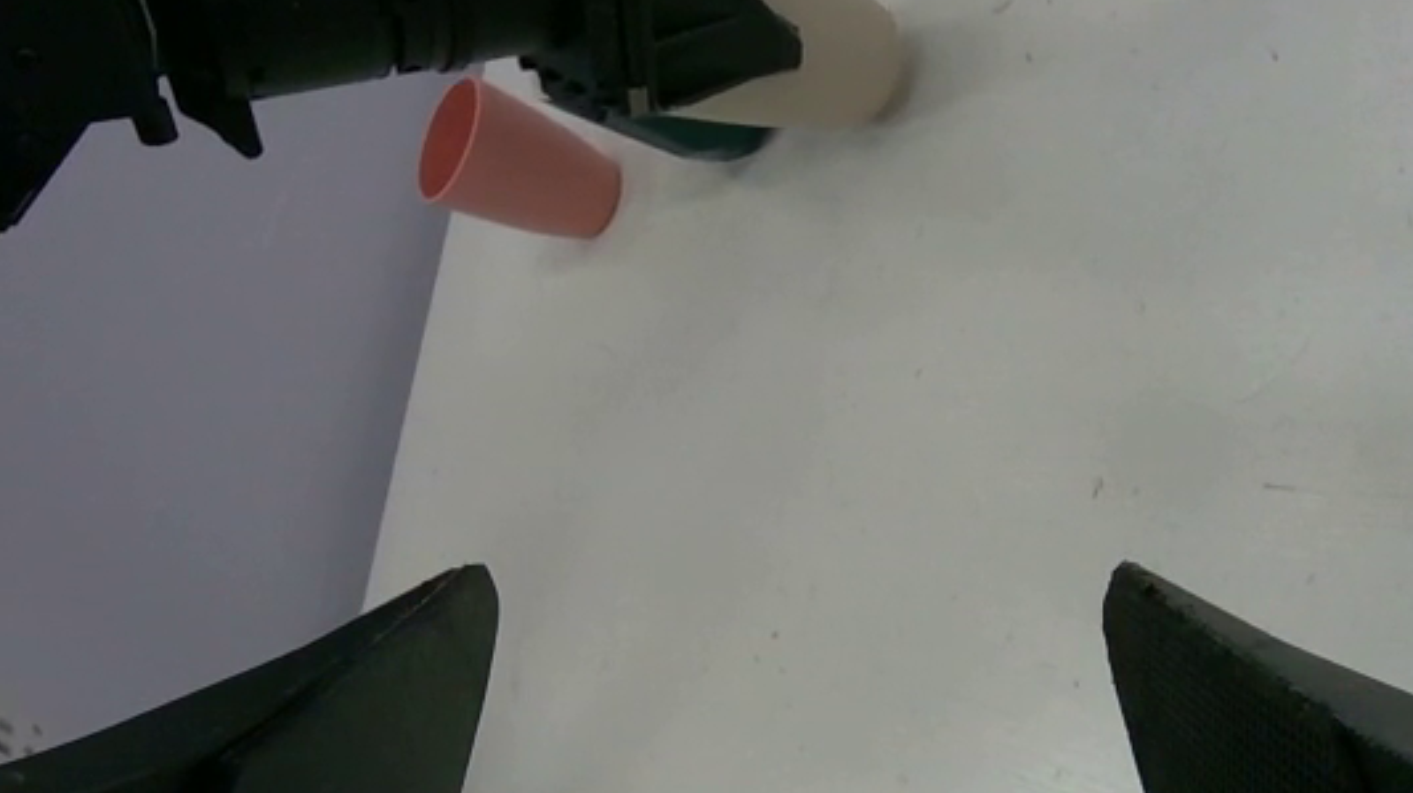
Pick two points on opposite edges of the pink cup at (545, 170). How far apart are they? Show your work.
Real size: about 12.0 cm
Opposite edges: (427, 131), (618, 195)
Apparent size = sqrt((618 - 427)^2 + (195 - 131)^2) = 201 px
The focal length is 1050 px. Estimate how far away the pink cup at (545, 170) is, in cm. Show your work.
Distance = focal length * real size / apparent size = 1050 * 12.0 / 201 = 62.7 cm
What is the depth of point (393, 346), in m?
0.874
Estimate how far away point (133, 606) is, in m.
0.756
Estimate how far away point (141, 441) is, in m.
0.754
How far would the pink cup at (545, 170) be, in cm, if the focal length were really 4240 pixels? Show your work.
Distance = focal length * real size / apparent size = 4240 * 12.0 / 201 = 253.1 cm
